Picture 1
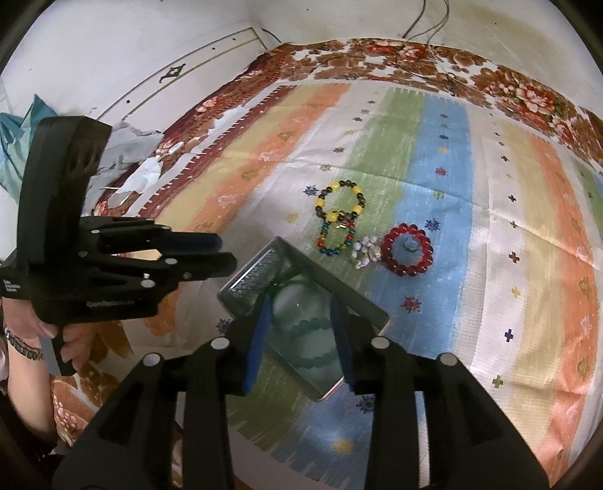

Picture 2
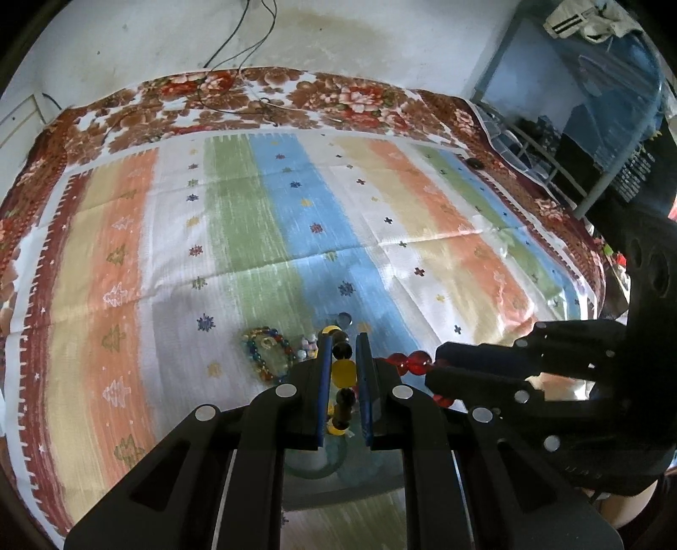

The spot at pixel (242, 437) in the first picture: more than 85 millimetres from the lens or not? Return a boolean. true
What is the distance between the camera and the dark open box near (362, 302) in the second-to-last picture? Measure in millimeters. 188 millimetres
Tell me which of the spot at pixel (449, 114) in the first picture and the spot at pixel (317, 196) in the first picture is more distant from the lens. the spot at pixel (449, 114) in the first picture
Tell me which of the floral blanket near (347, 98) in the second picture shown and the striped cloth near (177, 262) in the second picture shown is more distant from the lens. the floral blanket
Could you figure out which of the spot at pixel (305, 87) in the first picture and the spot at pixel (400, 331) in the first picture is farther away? the spot at pixel (305, 87) in the first picture
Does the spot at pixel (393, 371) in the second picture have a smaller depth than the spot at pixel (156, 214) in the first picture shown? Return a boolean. true
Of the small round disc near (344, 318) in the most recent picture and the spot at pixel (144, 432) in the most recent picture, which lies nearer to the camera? the spot at pixel (144, 432) in the most recent picture
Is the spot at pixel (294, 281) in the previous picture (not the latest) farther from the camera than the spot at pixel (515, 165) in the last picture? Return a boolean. false
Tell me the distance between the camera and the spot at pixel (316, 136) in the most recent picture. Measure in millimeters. 607 millimetres
